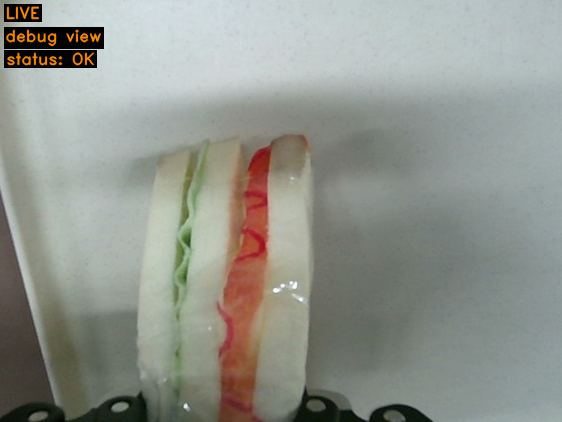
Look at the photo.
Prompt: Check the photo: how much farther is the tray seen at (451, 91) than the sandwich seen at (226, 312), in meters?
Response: 0.056 metres.

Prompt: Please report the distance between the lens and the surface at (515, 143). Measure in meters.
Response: 0.175 metres.

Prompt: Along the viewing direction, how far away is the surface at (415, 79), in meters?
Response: 0.165 metres.

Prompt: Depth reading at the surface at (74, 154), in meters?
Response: 0.162 metres.

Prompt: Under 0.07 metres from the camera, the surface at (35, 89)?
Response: No.

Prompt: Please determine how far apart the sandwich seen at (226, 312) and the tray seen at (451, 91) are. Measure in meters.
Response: 0.117 metres.

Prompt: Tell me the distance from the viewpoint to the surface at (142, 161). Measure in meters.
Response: 0.166 metres.

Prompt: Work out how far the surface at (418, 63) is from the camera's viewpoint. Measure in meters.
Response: 0.163 metres.

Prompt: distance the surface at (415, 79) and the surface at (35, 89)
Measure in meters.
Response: 0.135 metres.

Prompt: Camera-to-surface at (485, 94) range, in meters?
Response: 0.168 metres.

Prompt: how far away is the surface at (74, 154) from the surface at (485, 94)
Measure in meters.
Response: 0.153 metres.

